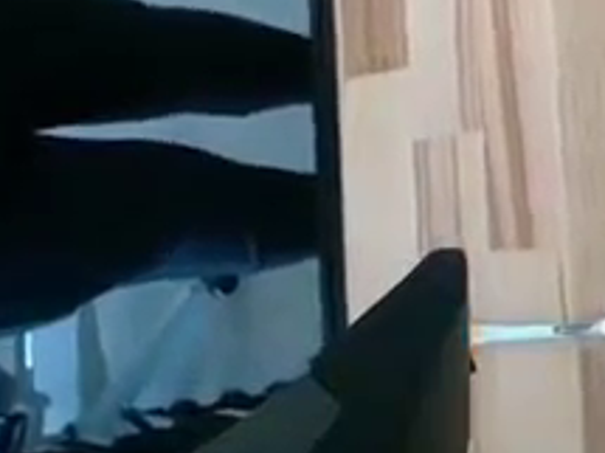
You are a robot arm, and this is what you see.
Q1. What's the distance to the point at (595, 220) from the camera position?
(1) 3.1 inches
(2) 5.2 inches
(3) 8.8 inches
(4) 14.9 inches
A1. 4

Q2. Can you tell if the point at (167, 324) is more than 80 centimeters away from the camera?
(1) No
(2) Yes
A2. 2

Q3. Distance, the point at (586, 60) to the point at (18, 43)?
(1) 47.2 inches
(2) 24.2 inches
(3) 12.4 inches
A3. 2

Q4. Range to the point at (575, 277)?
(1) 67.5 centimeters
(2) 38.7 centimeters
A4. 2

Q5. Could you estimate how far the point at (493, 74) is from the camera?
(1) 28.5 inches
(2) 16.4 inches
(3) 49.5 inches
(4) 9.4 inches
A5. 2

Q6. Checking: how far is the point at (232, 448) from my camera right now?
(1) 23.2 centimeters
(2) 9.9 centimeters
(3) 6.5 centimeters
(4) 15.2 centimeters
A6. 3

